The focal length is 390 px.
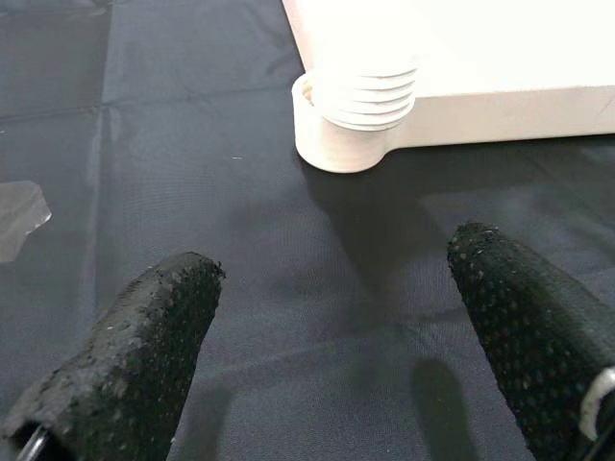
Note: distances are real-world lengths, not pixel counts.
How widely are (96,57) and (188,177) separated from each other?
7.20 inches

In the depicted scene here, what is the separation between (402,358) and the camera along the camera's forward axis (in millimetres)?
168

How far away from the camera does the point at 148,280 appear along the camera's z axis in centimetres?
7.4

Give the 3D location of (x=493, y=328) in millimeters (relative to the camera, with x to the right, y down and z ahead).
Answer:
(38, 21, 81)

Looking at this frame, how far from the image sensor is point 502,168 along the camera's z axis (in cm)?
24.6

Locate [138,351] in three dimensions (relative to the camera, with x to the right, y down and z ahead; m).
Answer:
(-0.028, 0.020, 0.064)

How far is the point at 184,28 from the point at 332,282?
305 mm

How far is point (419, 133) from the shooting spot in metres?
0.240

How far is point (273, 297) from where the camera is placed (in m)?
0.186

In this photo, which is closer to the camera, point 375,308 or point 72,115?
point 375,308

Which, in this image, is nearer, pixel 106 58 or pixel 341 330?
pixel 341 330

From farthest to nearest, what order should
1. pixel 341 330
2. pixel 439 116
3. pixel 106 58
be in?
pixel 106 58 > pixel 439 116 > pixel 341 330

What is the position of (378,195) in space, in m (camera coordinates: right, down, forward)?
(0.040, -0.020, 0.229)

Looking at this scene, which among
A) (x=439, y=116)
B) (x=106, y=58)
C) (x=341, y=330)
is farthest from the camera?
(x=106, y=58)

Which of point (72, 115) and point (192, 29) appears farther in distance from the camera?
point (192, 29)

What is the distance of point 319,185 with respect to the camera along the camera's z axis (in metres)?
0.233

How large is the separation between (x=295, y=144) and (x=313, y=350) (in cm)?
13.9

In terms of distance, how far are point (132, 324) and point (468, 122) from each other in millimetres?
227

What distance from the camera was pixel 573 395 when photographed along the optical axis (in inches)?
2.40

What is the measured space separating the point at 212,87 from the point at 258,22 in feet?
0.405

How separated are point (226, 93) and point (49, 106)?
0.419 ft

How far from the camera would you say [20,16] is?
0.377 meters

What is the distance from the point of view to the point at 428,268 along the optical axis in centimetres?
19.8
